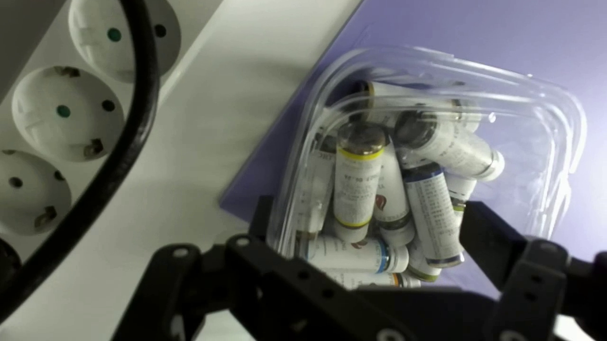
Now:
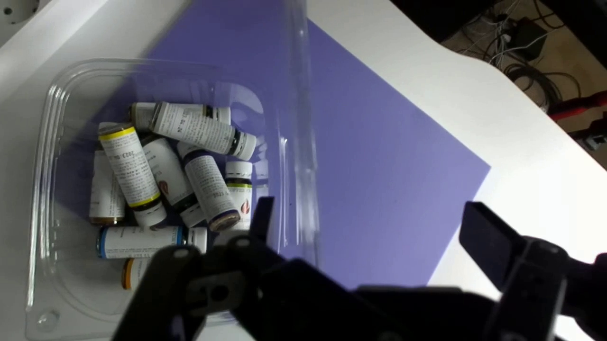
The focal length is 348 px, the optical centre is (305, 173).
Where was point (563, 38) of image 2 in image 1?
out of view
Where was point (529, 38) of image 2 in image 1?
out of view
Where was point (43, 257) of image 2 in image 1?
hidden
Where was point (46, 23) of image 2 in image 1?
out of view
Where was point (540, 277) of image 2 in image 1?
on the gripper
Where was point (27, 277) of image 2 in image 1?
hidden
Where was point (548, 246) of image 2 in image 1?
on the gripper
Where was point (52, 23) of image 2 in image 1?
out of view
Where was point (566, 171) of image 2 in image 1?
out of view
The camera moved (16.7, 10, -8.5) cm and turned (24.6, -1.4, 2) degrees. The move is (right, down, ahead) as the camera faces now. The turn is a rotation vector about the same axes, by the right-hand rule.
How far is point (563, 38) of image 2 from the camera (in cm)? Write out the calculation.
Same point in image 1: out of view, so can't triangulate
Depth by eye ~ 126.1 cm
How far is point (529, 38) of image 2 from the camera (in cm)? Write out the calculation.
Same point in image 1: out of view, so can't triangulate
Depth by eye ~ 123.9 cm
